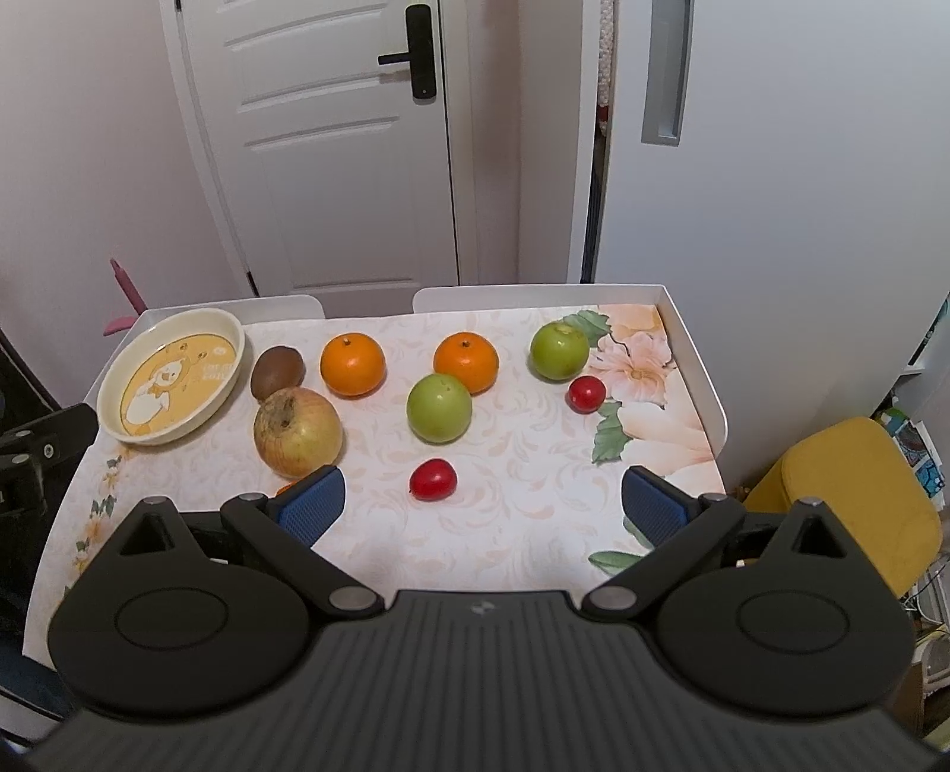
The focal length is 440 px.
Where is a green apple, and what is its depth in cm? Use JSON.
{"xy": [440, 400], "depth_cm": 34.6}
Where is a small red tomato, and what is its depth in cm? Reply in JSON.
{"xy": [433, 481], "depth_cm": 32.1}
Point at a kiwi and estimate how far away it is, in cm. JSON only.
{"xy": [278, 368], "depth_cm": 39.7}
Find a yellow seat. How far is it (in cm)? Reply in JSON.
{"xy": [849, 465], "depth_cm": 65.5}
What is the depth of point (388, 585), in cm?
28.3
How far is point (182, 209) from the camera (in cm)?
109.1
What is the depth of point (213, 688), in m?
0.034
